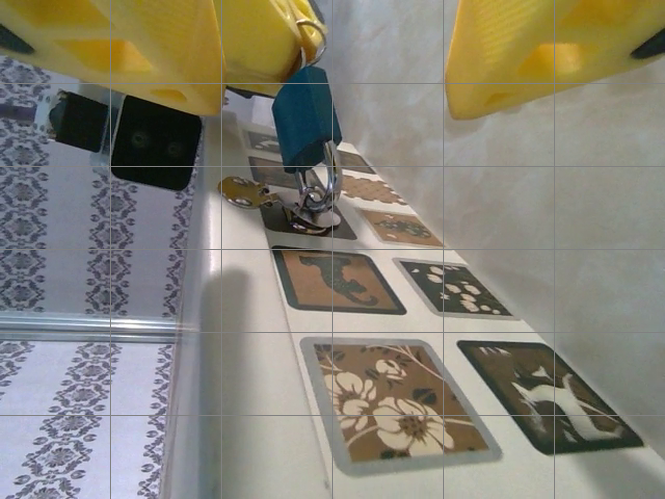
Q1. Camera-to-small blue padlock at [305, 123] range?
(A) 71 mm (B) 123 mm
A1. (B)

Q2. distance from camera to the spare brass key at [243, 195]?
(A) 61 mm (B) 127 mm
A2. (B)

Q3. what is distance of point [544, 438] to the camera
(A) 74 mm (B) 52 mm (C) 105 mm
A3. (A)

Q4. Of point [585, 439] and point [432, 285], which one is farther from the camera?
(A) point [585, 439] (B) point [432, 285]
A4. (B)

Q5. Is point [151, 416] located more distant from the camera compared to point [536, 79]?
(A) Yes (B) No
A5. (A)

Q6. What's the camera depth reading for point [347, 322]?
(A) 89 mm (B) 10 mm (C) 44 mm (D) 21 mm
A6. (A)

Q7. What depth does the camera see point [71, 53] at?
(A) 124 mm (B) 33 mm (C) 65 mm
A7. (C)

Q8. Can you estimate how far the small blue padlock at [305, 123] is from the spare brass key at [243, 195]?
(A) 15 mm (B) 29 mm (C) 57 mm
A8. (B)

